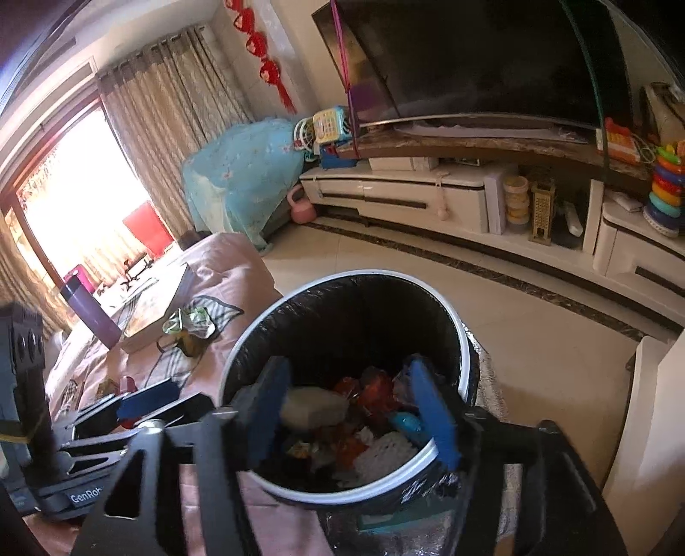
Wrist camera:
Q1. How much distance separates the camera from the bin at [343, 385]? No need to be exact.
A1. 31 cm

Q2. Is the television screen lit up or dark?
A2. The television screen is dark.

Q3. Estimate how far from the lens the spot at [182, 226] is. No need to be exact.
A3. 202 cm

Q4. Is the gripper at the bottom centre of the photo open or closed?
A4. The gripper is open, with its two blue-padded fingers apart.

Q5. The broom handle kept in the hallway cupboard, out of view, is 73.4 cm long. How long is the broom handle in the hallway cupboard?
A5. The broom handle is 73.4 cm long.

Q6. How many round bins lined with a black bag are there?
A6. There is one round bin lined with a black bag.

